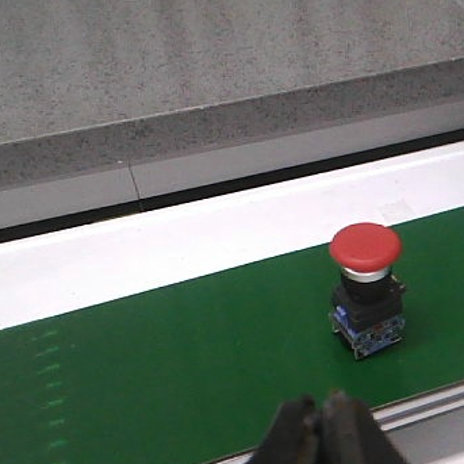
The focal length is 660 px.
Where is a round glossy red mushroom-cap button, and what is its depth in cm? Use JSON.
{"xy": [363, 246], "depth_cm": 34.8}
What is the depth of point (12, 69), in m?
0.649
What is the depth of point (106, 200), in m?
0.621
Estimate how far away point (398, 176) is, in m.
0.648
